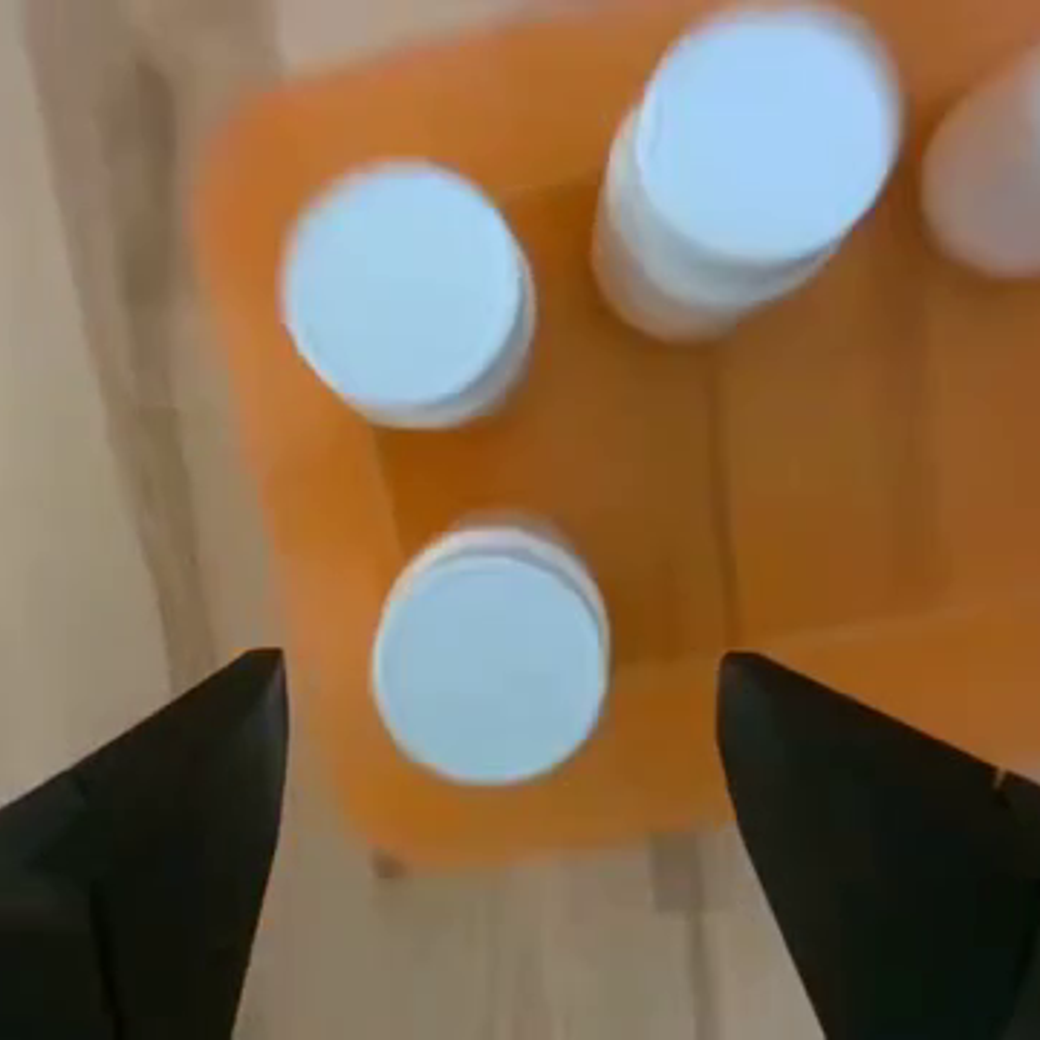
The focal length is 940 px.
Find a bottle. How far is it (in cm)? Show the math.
Location: (492, 639)
Edge pixels: (374, 652), (608, 652)
Size in pixels = 608 − 374 = 234 px
Real size ≈ 3.6 cm
Distance = focal length × real size / size in pixels = 940 × 3.6 / 234 = 14.5 cm
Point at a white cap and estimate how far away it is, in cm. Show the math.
Location: (403, 290)
Edge pixels: (405, 163), (405, 423)
Size in pixels = 423 − 163 = 260 px
Real size ≈ 3.9 cm
Distance = focal length × real size / size in pixels = 940 × 3.9 / 260 = 14.1 cm
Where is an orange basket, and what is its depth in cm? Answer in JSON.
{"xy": [969, 492], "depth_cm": 20.1}
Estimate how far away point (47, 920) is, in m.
0.051
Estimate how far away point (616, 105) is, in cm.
20.1
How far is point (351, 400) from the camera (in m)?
0.142
